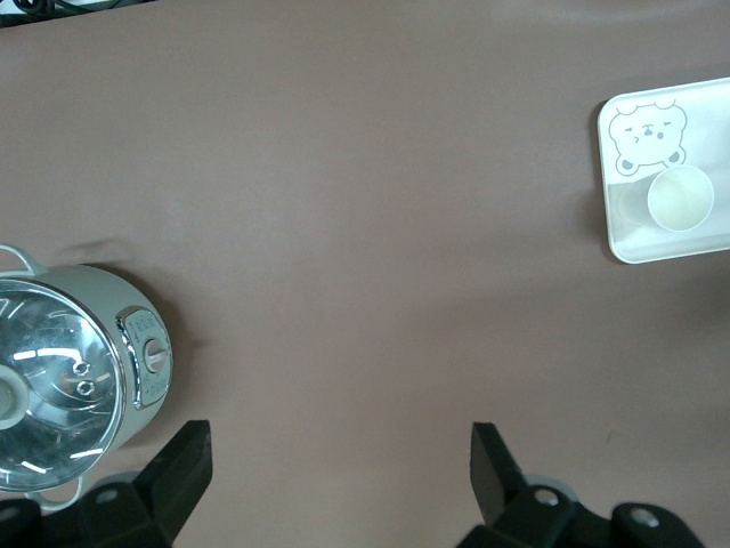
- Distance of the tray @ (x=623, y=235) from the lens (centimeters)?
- 59.0 cm
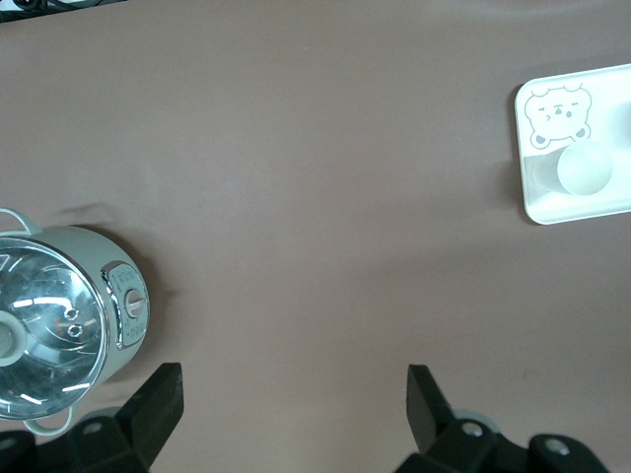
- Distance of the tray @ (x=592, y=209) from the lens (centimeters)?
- 59.3 cm
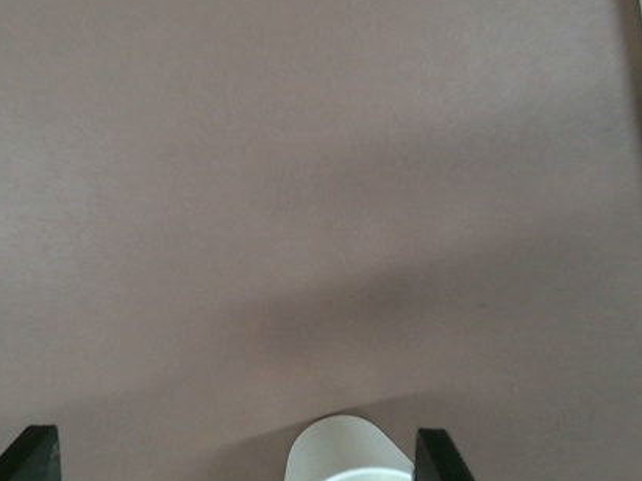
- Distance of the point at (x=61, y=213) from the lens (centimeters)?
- 29.9 cm
